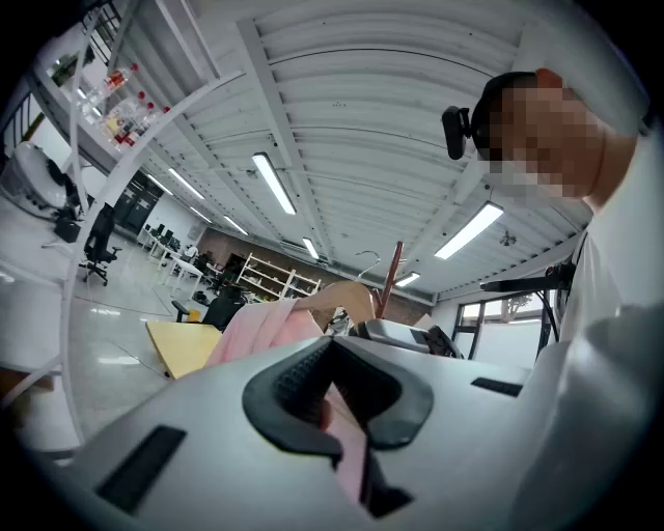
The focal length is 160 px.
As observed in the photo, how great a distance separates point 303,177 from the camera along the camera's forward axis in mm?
2139

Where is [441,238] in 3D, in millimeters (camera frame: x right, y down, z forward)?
(1801, -434, 2279)

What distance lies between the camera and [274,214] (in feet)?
12.900

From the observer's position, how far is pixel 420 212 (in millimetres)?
1977

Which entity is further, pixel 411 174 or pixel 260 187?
pixel 260 187

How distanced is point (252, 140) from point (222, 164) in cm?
130.7

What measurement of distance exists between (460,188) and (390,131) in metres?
0.885

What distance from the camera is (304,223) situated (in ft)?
12.437

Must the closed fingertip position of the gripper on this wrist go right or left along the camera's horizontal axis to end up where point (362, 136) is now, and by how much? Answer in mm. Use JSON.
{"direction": "right", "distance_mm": 293}

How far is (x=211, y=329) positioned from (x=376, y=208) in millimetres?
2578

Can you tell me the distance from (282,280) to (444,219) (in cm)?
484.5

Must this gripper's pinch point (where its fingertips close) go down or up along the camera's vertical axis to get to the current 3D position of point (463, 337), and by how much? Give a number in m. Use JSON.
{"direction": "down", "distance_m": 1.948}

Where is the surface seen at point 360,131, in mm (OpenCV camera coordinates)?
(274, -1311, 1258)

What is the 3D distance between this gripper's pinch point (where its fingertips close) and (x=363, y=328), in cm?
3.0

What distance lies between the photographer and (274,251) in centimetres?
533.3

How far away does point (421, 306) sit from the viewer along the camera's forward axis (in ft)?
15.432

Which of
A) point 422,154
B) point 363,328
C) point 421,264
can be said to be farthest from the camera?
point 421,264

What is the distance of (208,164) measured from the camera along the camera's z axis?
222.6cm

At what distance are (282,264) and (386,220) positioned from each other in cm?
388.6

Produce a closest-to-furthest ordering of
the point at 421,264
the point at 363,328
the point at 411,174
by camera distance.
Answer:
the point at 363,328
the point at 411,174
the point at 421,264

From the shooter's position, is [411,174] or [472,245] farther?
[472,245]

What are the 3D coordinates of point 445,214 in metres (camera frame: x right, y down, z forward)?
(1.330, -0.590, 1.570)

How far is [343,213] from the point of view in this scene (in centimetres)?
280.0

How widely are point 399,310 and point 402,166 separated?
435.5 cm

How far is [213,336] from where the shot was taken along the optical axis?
1.046 m

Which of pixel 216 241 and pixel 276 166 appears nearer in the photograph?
pixel 276 166

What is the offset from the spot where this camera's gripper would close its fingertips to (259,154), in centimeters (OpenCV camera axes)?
(-86.7, -135.8, 142.2)
